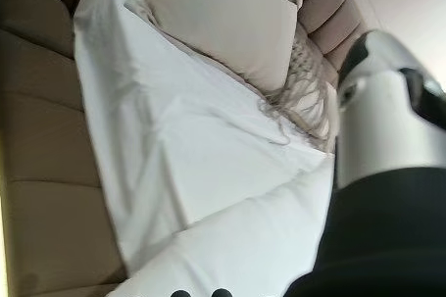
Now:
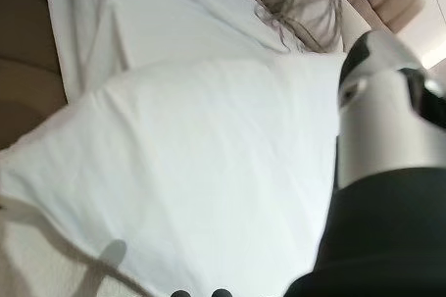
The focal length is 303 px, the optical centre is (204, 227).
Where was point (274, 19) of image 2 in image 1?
[274, 110]
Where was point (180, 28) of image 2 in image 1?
[211, 148]
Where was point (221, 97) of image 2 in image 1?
[271, 245]
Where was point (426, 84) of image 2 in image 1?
on the gripper
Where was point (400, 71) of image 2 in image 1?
on the gripper
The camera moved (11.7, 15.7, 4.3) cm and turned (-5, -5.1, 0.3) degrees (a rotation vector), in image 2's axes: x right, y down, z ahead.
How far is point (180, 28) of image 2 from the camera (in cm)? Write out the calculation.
Match in image 1: (211, 148)
Lens distortion: small
Corrected for the turn = (211, 148) rotated by (5, 5.1, -0.3) degrees = (238, 118)
Parallax in y = 118 - 28 = 90 px
Pixels from centre = 118 - 227 = -109 px
Depth = (focal length × move down - pixels from centre × move ahead) / parallax = (303 × 15.7 - (-109) × 4.3) / 90 = (4757.1 - (-468.7)) / 90 = 5225.8 / 90 = 58.1 cm
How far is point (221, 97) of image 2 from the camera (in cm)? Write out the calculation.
Match in image 1: (271, 245)
Lens distortion: small
Corrected for the turn = (271, 245) rotated by (5, 5.1, -0.3) degrees = (300, 218)
Parallax in y = 218 - 97 = 121 px
Pixels from centre = 218 - 227 = -9 px
Depth = (focal length × move down - pixels from centre × move ahead) / parallax = (303 × 15.7 - (-9) × 4.3) / 121 = (4757.1 - (-38.7)) / 121 = 4795.8 / 121 = 39.6 cm
